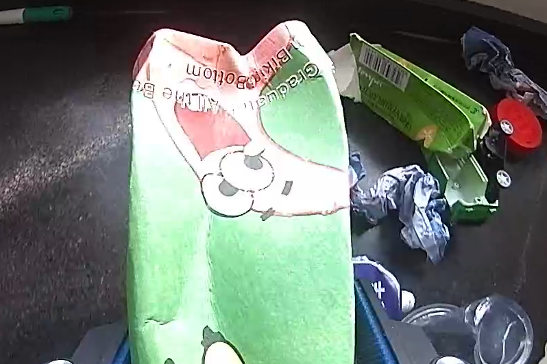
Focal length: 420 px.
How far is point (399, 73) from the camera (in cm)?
26.4
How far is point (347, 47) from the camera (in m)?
0.312
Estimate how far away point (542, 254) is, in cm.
26.4
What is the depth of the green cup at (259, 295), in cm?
9.0
